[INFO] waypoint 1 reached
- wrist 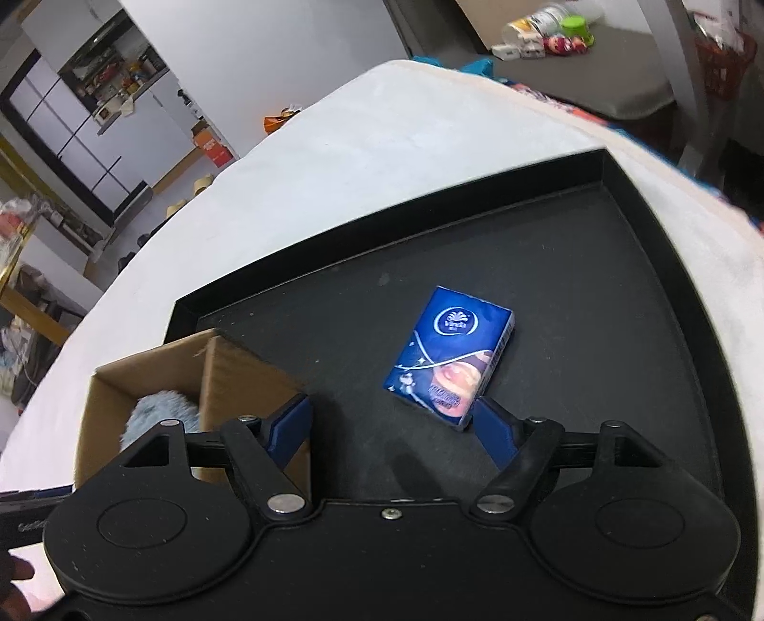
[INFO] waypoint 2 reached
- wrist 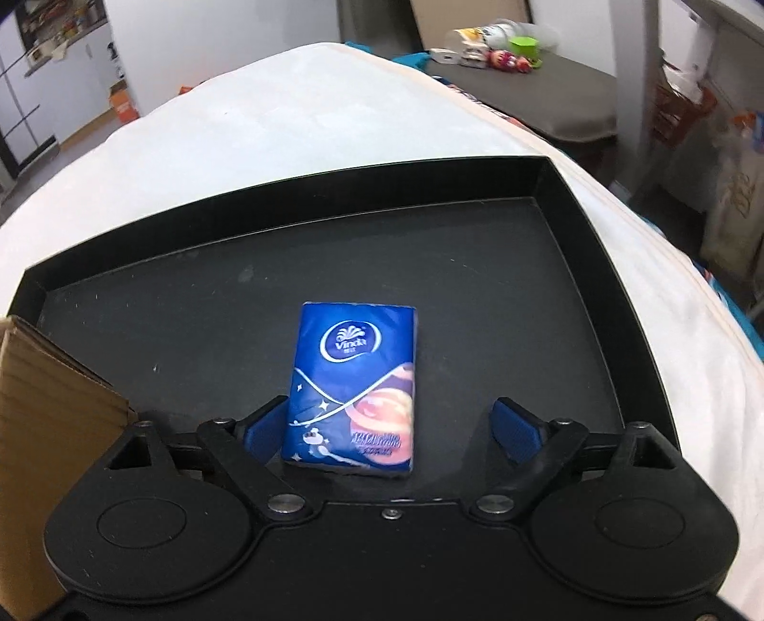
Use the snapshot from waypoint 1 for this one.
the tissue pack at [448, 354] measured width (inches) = 2
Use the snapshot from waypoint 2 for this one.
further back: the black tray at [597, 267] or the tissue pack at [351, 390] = black tray
